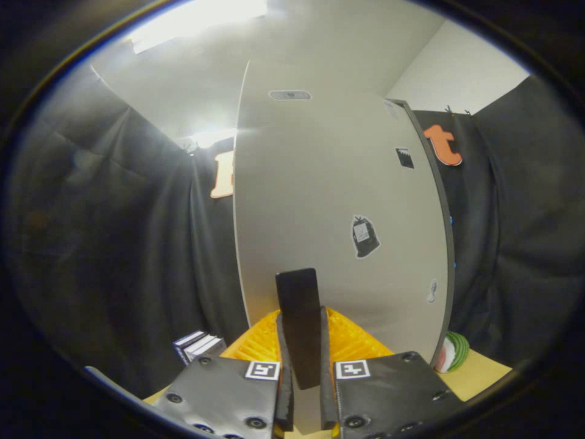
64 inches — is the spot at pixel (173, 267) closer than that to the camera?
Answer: yes
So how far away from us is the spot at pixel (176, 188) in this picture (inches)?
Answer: approx. 35.2 inches
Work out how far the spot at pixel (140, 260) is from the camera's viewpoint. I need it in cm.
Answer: approx. 61.4 centimeters
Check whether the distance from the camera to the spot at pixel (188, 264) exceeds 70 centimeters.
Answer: yes
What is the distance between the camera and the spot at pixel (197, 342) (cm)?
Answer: approx. 48.0 centimeters
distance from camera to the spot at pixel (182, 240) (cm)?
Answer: approx. 88.1 centimeters
